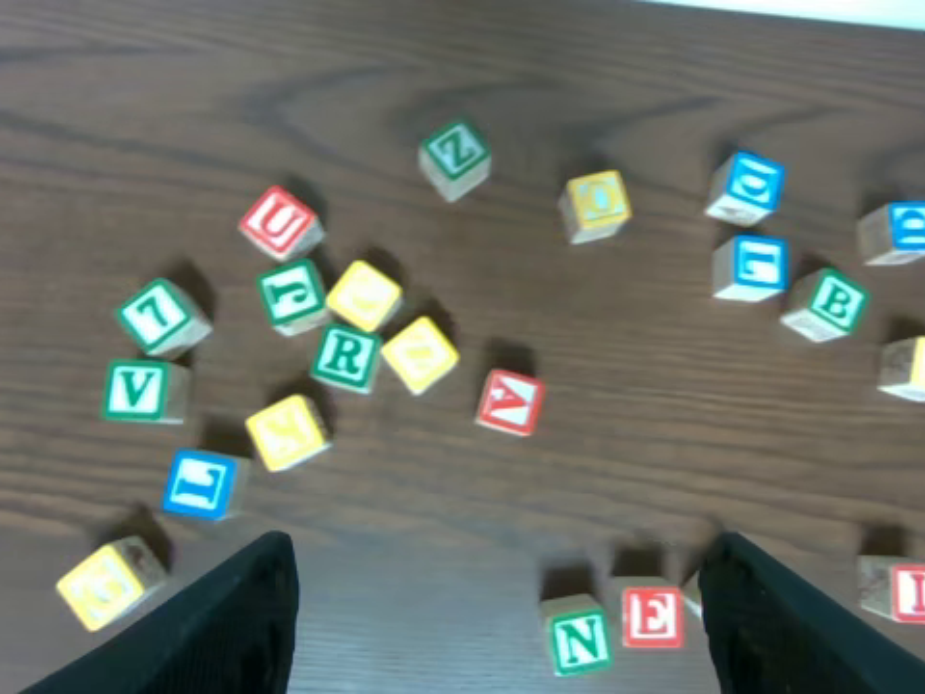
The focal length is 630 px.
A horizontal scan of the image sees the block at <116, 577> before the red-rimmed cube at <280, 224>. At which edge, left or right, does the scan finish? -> Right
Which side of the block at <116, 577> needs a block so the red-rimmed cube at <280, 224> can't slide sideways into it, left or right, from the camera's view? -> Right
